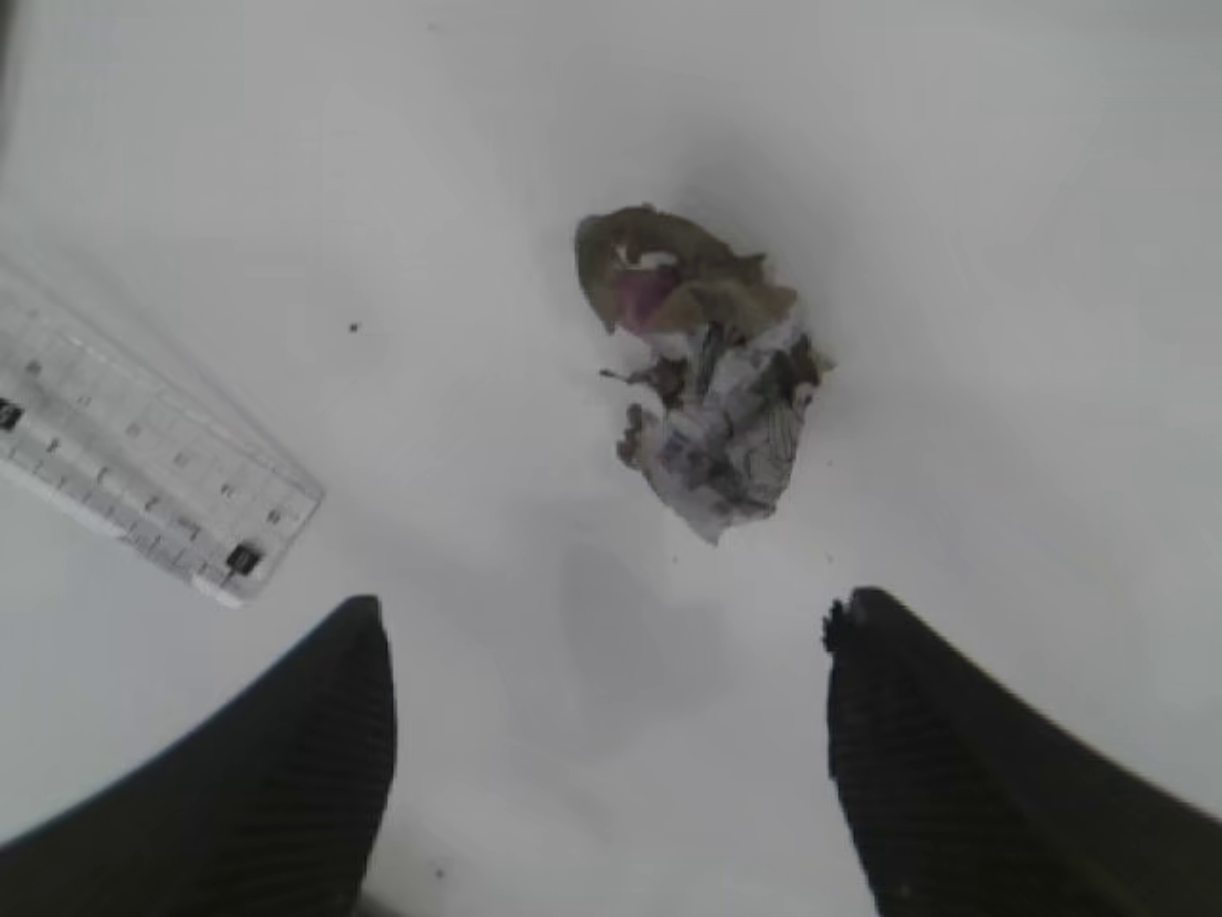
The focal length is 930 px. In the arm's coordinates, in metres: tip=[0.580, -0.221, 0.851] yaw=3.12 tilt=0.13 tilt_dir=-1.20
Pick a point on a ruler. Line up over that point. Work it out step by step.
Ruler: at (104, 438)
Going straight down, the gripper lands at: (615, 456)
Gap right in the picture ≈ -0.098 m
Gap up in the picture ≈ 0.003 m
Picture right, in the arm's axes = (cos(yaw), sin(yaw)) = (cos(3.12), sin(3.12)) = (-1.000, 0.022)
Picture up, in the arm's axes = (-sin(yaw), cos(yaw)) = (-0.022, -1.000)
Move = gap right × picture right + gap up × picture up = -0.098 × (-1.000, 0.022) + 0.003 × (-0.022, -1.000) = (0.098, -0.005) m
Goal = tip + move = (0.580, -0.221) + (0.098, -0.005) = (0.678, -0.226) m
Distance to move = √(0.098² + (-0.005)²) = 0.098 m
Lined up before the move (within 0.02 m)? 0.098 ≥ 0.02, so no
